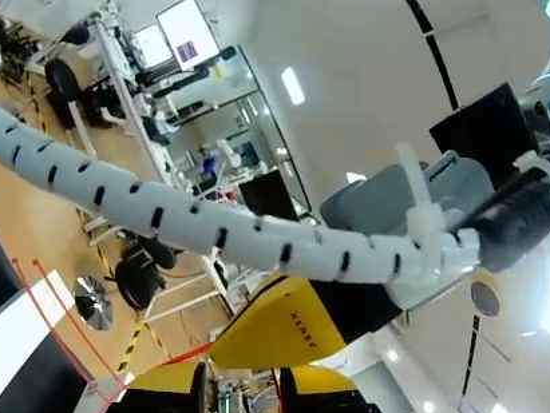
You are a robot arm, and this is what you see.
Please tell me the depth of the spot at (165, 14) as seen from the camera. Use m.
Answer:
1.810 m
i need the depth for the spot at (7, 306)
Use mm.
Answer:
201 mm
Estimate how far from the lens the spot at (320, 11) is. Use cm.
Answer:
243.3 cm
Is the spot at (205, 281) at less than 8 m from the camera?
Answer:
yes
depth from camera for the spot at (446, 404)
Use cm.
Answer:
269.4 cm
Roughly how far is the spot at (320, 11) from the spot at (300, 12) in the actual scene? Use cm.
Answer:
53.4 cm
